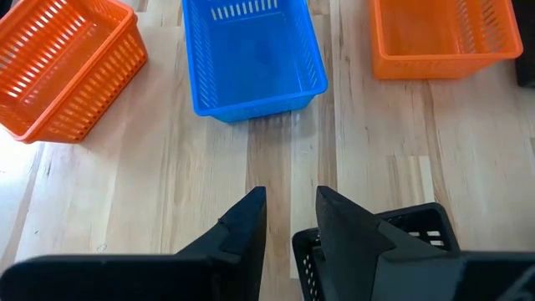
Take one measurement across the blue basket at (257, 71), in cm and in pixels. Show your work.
Real span ≈ 11.4 cm
Edges: (189, 62), (319, 50)
Apparent span = √((319 - 189)² + (62 - 50)²) = 131 px
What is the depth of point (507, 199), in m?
0.24
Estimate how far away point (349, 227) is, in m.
0.07
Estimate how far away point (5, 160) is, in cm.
29.4
